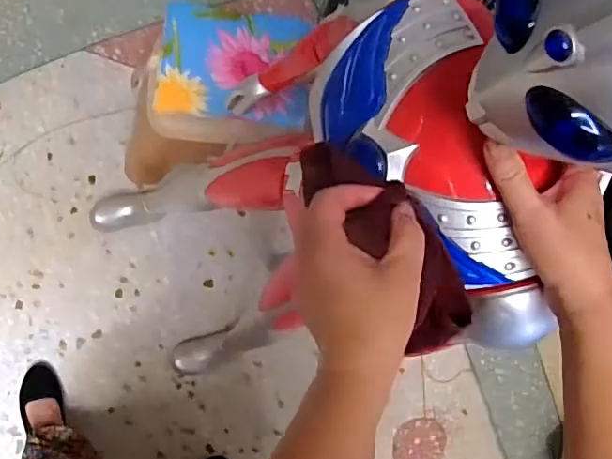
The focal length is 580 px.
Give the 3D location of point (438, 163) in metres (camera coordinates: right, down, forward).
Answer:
(0.082, -0.042, 0.353)

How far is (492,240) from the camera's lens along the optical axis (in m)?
0.347

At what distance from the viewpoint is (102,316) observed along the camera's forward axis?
1.031 m

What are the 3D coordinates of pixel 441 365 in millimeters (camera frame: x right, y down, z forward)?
(298, 296, 1223)

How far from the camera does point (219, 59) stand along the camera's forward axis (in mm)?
895

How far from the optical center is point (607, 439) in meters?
0.260

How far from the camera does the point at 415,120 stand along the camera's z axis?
1.176ft

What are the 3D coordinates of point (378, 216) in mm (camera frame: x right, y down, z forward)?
(43, -8, 340)

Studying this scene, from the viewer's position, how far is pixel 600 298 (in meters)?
0.292

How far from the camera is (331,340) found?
310 millimetres

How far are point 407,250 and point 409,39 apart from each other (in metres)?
0.140

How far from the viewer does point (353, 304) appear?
30.8 centimetres

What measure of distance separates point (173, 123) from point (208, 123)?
0.056 meters

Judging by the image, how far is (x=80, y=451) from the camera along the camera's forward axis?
833mm
